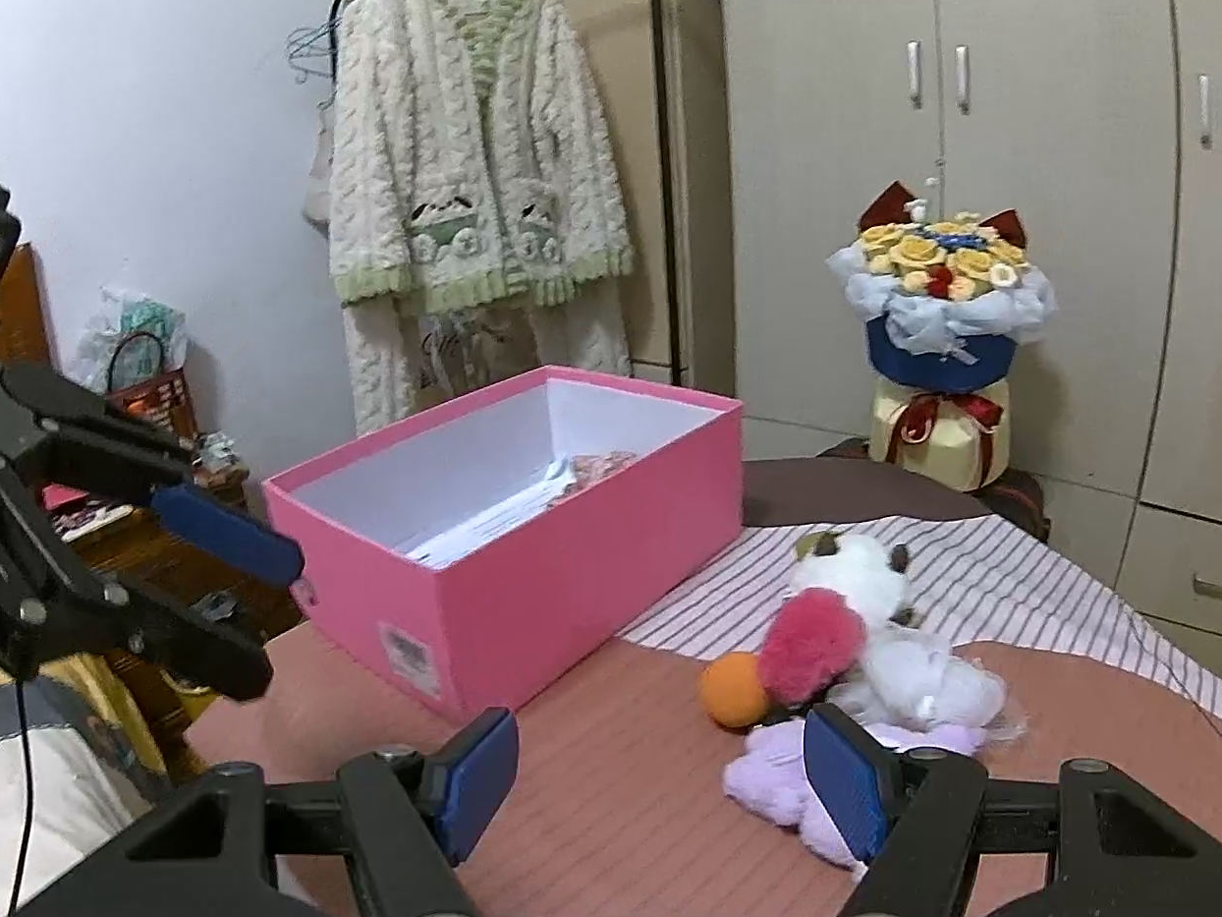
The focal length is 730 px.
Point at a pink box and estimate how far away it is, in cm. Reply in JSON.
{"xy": [481, 632], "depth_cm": 37.1}
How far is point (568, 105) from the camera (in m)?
1.126
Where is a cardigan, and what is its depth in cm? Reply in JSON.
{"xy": [476, 184], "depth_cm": 107.7}
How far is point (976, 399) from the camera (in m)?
0.844
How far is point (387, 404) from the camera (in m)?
1.191
